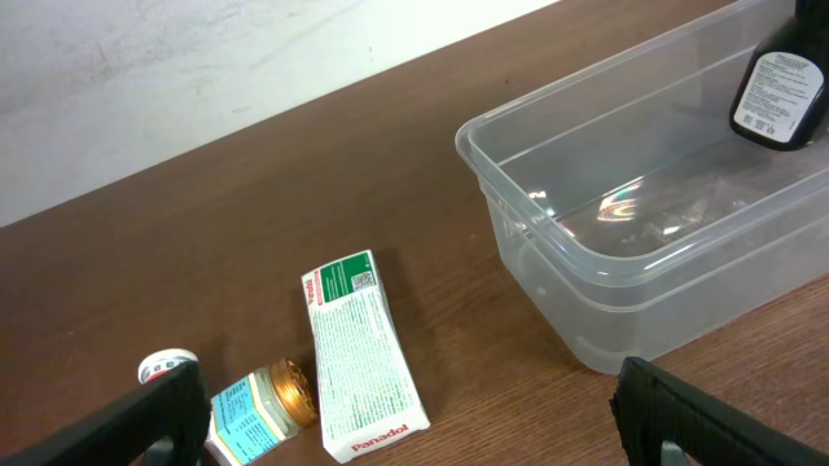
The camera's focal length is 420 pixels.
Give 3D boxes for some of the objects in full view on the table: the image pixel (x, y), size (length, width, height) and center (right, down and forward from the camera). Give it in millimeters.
white Panadol box: [369, 400], [117, 48, 30], [-31, 68, 247] mm

